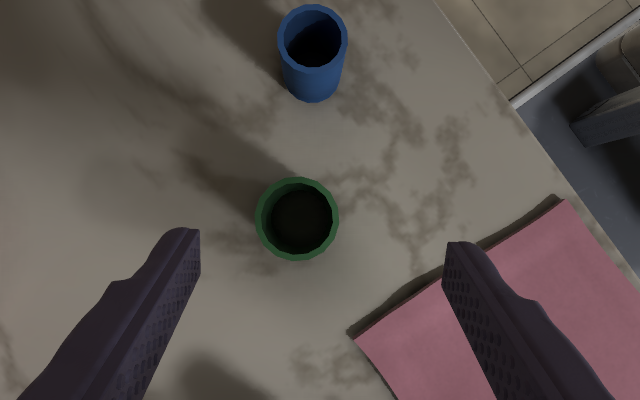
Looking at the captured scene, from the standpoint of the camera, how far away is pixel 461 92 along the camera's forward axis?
29.9cm

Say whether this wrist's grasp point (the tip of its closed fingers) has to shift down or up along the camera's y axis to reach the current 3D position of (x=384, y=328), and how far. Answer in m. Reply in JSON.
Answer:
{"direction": "down", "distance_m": 0.054}

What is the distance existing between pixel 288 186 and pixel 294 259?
0.131 feet

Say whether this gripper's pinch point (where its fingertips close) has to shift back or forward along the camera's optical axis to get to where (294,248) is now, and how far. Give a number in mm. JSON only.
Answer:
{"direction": "forward", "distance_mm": 112}

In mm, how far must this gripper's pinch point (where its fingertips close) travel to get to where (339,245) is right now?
128

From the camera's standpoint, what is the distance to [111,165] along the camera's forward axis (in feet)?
0.96

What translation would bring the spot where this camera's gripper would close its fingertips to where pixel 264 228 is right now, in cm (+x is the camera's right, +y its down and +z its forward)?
(-2.8, -0.5, 7.9)

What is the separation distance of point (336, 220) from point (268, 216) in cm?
5.6

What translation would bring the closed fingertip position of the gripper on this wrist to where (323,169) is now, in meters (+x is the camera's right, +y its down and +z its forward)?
(0.001, -0.037, 0.129)

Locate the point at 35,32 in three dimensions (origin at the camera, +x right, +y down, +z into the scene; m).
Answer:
(-0.168, -0.099, 0.295)

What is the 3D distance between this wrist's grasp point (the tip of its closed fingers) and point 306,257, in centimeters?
6.8

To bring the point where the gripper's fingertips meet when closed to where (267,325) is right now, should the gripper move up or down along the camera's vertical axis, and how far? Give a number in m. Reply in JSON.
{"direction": "down", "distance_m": 0.054}

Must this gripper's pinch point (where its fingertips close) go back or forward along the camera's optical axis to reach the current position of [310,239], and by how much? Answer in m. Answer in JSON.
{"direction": "forward", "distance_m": 0.127}

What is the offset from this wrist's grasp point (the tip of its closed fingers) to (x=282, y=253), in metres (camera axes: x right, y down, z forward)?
(-0.019, 0.006, 0.067)

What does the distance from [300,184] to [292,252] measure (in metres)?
0.03

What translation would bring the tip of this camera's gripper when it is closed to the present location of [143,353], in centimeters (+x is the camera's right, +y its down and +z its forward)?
(-3.9, 1.4, -5.9)

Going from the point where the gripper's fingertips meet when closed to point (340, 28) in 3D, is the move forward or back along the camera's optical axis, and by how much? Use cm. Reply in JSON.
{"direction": "forward", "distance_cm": 7.1}

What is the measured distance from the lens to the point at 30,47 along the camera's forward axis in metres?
0.29

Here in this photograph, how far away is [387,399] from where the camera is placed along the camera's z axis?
0.29m

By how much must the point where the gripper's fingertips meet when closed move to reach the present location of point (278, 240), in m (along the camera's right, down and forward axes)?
(-0.024, 0.003, 0.112)
